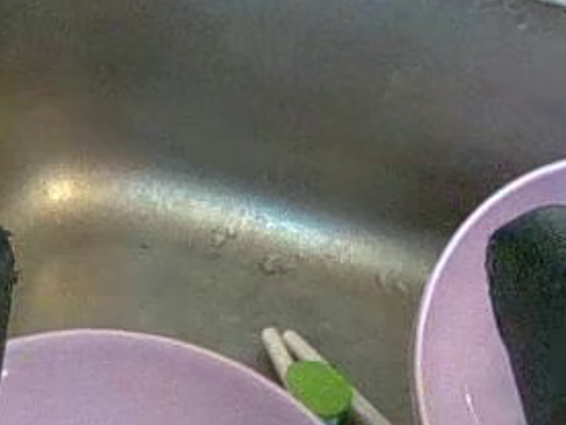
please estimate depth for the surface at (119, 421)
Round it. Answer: Around 24 centimeters.
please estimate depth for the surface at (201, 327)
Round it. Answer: Around 35 centimeters.
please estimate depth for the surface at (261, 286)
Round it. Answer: Around 37 centimeters.
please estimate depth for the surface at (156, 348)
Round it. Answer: Around 25 centimeters.
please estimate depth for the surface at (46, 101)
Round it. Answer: Around 34 centimeters.
